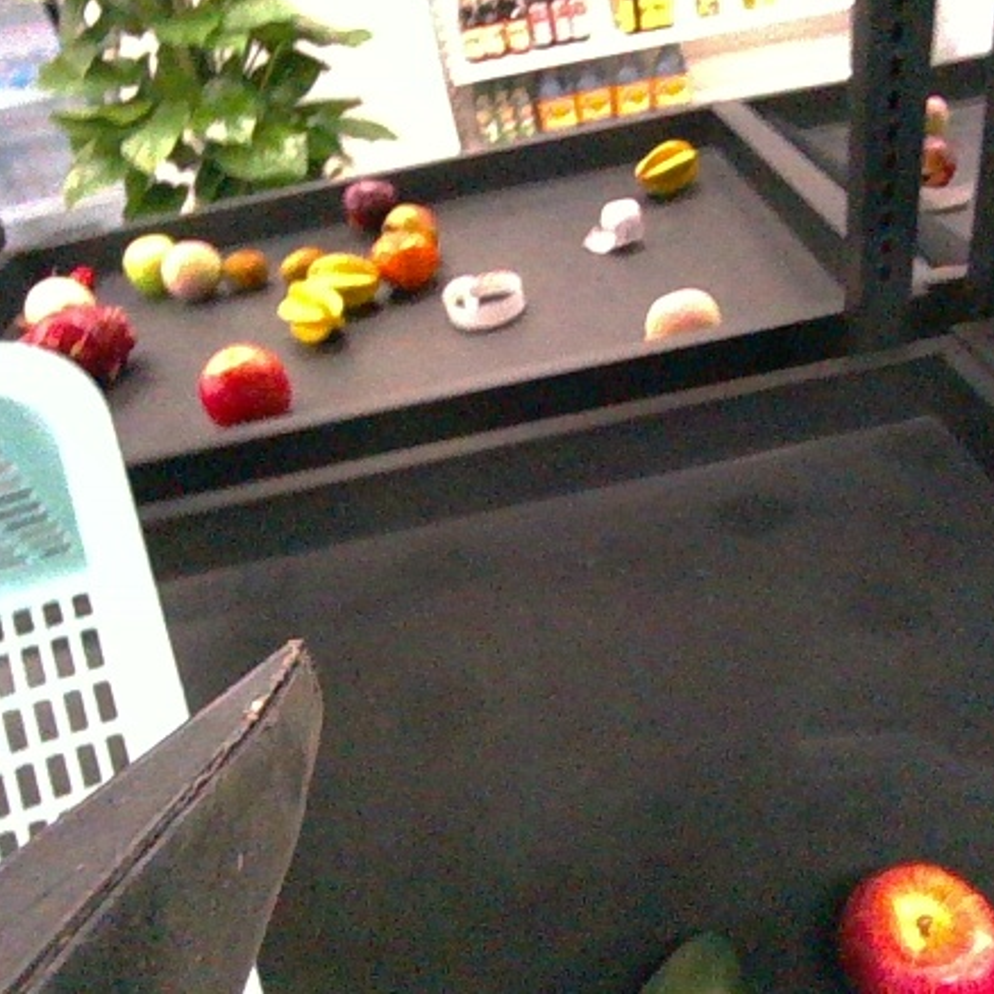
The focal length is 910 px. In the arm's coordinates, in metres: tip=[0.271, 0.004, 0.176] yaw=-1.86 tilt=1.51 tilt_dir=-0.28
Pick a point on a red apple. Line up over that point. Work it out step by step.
Red apple: at (924, 929)
Spot straight below the gripper: below the image
Offset right in the image ≈ 0.091 m
Offset up in the image ≈ 0.158 m
Image right, in the arm's axes = (cos(yaw), sin(yaw)) = (cos(-1.86), sin(-1.86)) = (-0.285, -0.958)
Image up, in the arm's axes = (-sin(yaw), cos(yaw)) = (0.958, -0.285)
Move = offset right × image right + offset up × image up = 0.091 × (-0.285, -0.958) + 0.158 × (0.958, -0.285) = (0.125, -0.132) m
Goal = tip + move = (0.271, 0.004) + (0.125, -0.132) = (0.396, -0.128) m
Length of the move = √(0.125² + (-0.132)²) = 0.182 m
Lined up before moving (within 0.02 m)? 0.182 ≥ 0.02, so no
